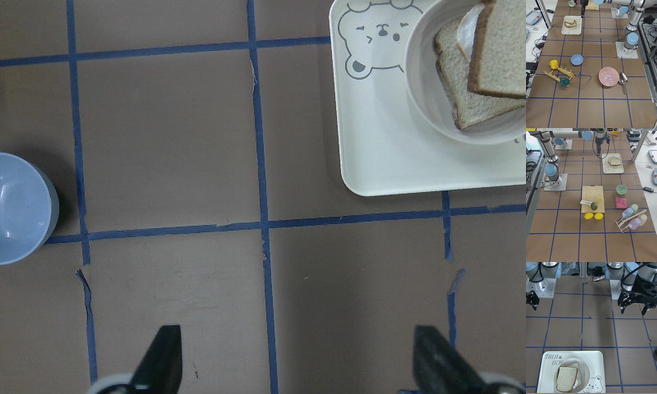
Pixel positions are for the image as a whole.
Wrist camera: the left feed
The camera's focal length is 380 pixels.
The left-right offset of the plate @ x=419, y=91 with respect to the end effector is 188 millimeters to the right.
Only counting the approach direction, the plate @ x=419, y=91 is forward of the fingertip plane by 364 millimeters.
